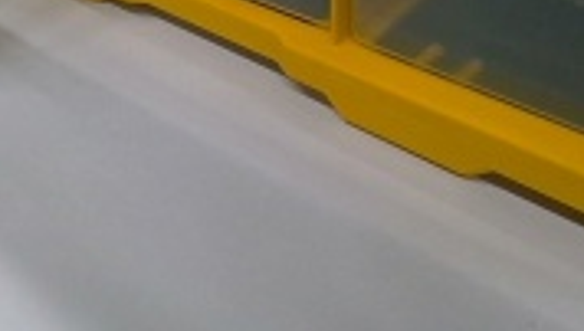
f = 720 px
For this image, determine the depth of the point at x=500, y=267. Answer in centimetres.
Approximately 21.2 centimeters
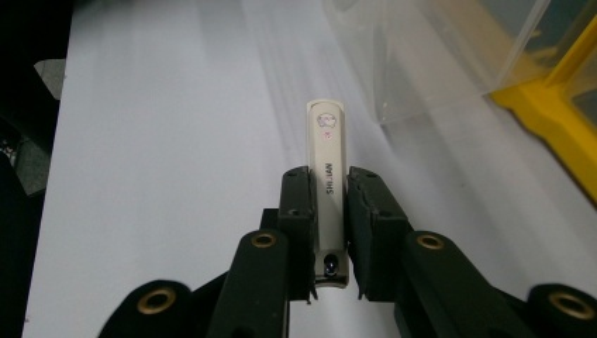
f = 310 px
For this image, determine the depth of the nail clipper at x=327, y=169. Answer in centimetres.
Approximately 9.2 centimeters
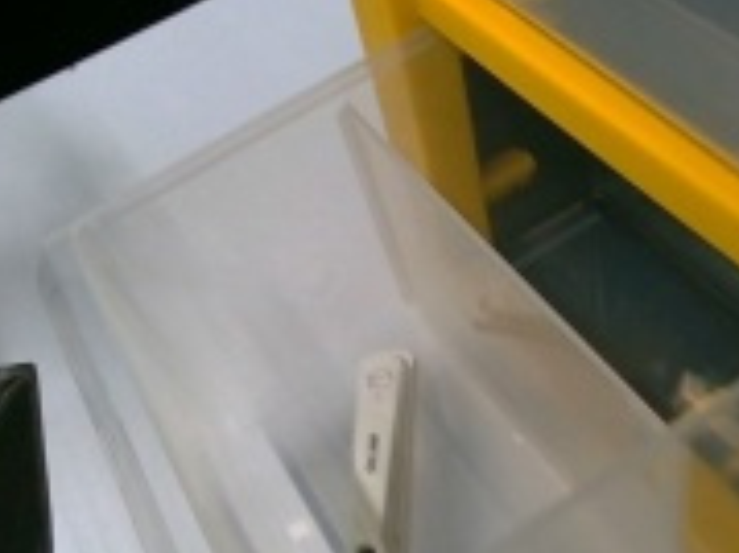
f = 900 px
For this image, determine the depth of the point at x=377, y=216. Answer in centimetres.
Approximately 22.5 centimeters
